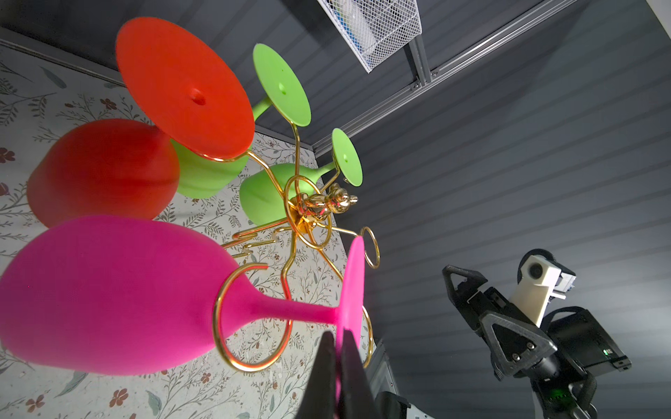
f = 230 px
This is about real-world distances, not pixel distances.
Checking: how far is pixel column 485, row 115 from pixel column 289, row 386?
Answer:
It comes to 84.0 cm.
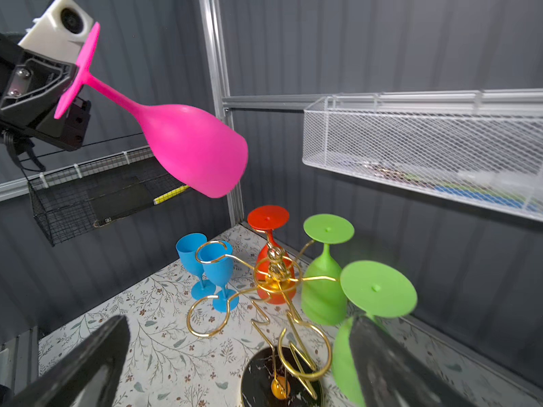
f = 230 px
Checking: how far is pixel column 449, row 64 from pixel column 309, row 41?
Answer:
It comes to 27.8 cm.
